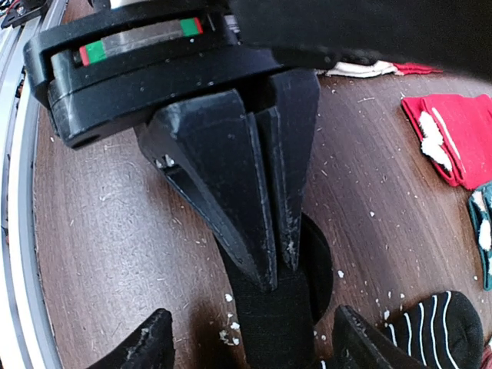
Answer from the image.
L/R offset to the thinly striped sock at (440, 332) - Right: 117 mm.
